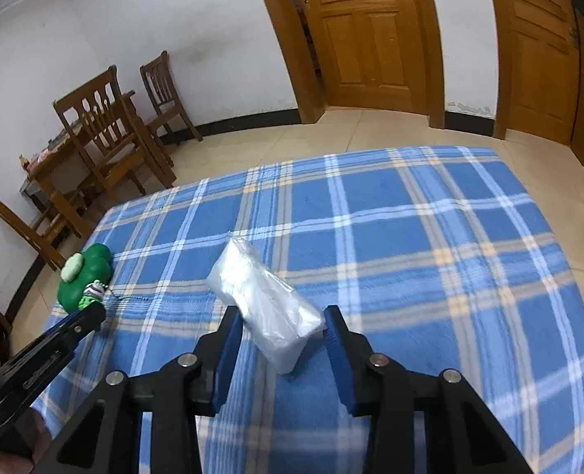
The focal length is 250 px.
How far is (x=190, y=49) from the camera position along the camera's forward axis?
4.655ft

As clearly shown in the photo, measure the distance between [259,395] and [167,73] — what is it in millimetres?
2263

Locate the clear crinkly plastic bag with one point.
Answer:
(264, 296)

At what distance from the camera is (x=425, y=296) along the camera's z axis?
0.13m

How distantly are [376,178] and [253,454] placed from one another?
23.0cm

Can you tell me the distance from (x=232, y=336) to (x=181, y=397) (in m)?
0.04

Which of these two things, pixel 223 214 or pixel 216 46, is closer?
pixel 223 214

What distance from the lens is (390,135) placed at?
1.34m

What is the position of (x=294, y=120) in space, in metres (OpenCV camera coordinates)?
(0.023, -0.851, 1.715)

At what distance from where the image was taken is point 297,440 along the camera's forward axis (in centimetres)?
9.8

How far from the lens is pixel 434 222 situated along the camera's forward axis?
0.554 feet

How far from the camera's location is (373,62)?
4.503ft

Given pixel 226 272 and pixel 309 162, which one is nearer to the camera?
pixel 226 272

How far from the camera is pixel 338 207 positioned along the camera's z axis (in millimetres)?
206

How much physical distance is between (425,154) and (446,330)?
0.19 m

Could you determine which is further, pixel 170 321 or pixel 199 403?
pixel 170 321

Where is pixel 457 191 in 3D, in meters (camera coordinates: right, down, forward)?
(0.144, -0.041, 0.183)

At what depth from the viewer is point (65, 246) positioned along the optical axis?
1.61 meters
